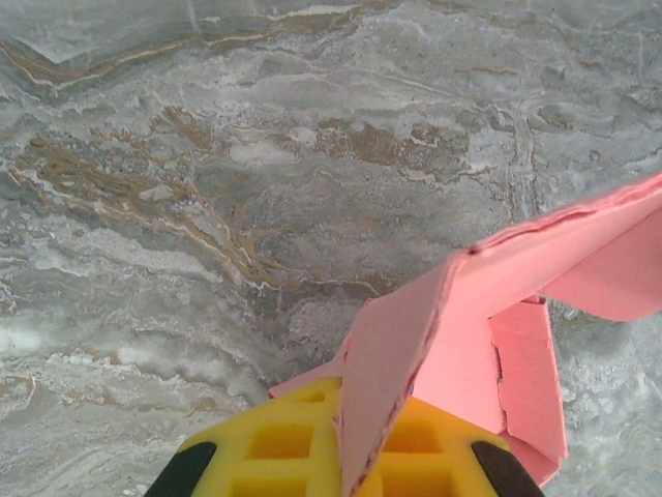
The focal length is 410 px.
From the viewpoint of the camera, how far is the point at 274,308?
0.231m

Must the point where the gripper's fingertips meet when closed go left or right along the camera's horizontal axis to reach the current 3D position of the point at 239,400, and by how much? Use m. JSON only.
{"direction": "left", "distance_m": 0.053}

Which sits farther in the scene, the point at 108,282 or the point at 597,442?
the point at 597,442

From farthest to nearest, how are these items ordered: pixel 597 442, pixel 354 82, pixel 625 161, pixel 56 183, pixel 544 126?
pixel 625 161, pixel 544 126, pixel 597 442, pixel 354 82, pixel 56 183

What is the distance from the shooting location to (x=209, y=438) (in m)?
0.064

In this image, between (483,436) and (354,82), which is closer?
(483,436)

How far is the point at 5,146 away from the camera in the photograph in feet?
0.641

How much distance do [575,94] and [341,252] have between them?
0.900ft

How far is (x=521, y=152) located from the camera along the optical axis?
12.69 inches

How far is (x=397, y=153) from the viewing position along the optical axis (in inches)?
10.95

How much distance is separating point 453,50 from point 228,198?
0.214m

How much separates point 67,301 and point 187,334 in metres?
0.058

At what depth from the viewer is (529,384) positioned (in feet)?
0.805

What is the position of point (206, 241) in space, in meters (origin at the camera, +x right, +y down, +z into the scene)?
(-0.071, -0.004, 0.223)

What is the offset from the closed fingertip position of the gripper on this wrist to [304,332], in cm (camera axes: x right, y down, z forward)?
(-1.9, 1.3, 14.2)

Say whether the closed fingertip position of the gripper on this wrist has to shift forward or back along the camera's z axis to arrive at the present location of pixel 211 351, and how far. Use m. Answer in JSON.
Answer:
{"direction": "forward", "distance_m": 0.122}

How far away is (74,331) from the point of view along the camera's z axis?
19.4 cm

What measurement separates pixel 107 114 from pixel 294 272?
0.132 meters

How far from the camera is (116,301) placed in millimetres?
202

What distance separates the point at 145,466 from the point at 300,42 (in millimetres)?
260

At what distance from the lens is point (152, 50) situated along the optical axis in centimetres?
22.9

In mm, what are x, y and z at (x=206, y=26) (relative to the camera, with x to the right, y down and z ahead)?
(-78, -134, 243)

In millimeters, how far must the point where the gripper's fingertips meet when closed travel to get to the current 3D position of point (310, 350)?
144

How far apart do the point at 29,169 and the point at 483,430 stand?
0.229 meters

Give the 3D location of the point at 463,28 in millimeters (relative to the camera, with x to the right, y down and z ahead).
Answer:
(102, -176, 321)

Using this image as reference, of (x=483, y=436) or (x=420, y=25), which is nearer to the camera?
(x=483, y=436)

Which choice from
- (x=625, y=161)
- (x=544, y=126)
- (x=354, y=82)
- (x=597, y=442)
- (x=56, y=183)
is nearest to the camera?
(x=56, y=183)
